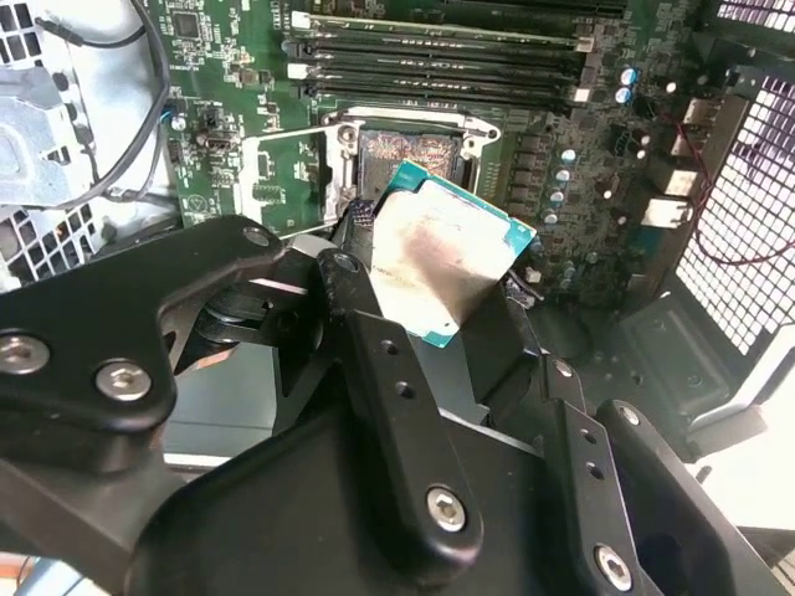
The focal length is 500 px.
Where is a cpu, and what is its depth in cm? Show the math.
Position in the image: (441, 268)
Edges: (373, 225), (487, 289)
Apparent size = √((487 − 373)² + (289 − 225)²) = 131 px
Real size ≈ 3.9 cm
Distance = focal length × real size / apparent size = 500 × 3.9 / 131 = 14.9 cm
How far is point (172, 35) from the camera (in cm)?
25.7
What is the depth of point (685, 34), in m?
0.253
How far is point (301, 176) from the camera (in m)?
0.301
